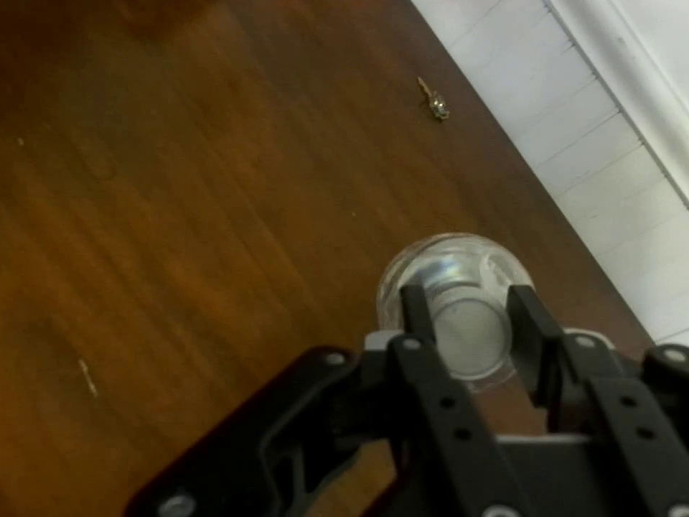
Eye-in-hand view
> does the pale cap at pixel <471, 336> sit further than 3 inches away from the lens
Yes
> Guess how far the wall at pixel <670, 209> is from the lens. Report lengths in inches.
It's 22.1 inches away.
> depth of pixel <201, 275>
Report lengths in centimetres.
Maybe 25.1 centimetres.
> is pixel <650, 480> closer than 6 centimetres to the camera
No
